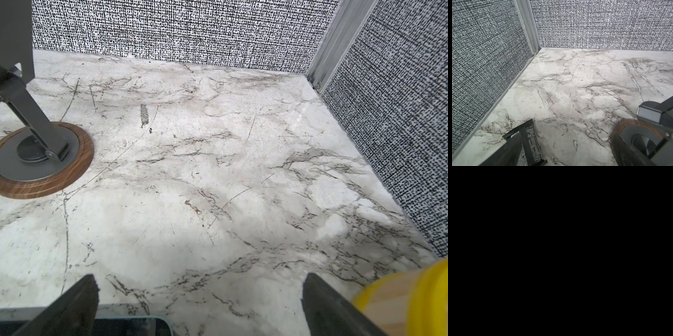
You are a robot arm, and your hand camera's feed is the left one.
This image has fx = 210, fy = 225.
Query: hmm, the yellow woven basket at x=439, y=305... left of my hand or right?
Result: right
